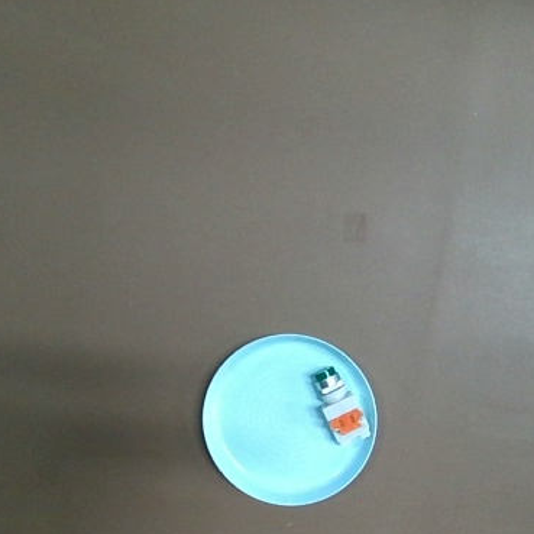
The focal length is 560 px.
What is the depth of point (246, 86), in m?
0.575
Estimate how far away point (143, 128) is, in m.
0.584
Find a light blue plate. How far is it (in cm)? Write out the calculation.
Pixel: (269, 439)
Edge pixels: (203, 420), (376, 420)
Span in pixels = 376 - 203 = 173 px
Real span ~ 18.5 cm
Depth = focal length * real span / span in pixels = 560 * 18.5 / 173 = 59.9 cm
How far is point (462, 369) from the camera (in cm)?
59.4
